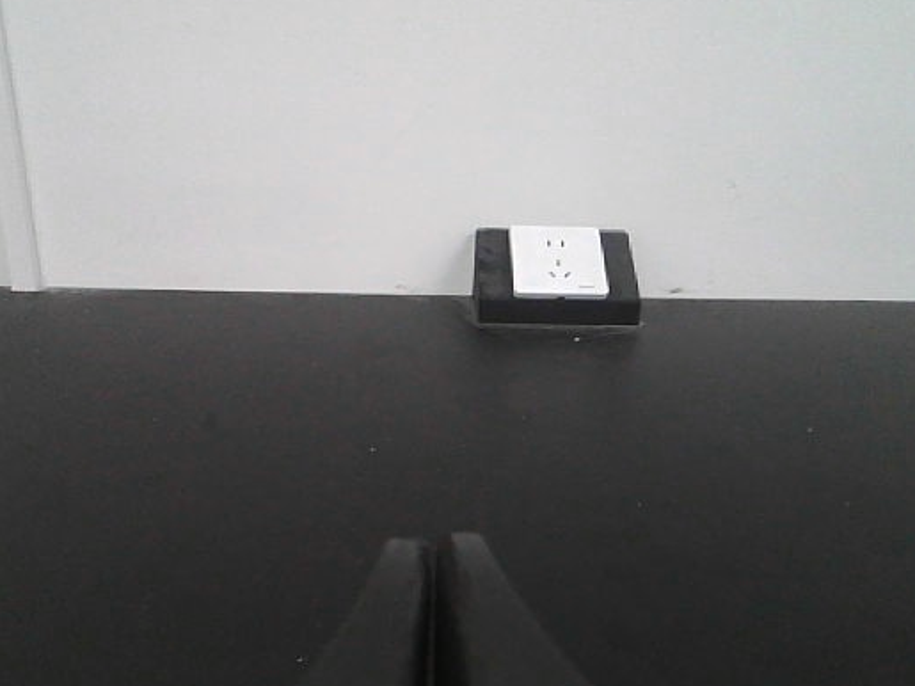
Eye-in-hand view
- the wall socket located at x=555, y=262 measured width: 8.4 centimetres
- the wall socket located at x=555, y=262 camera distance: 80.8 centimetres
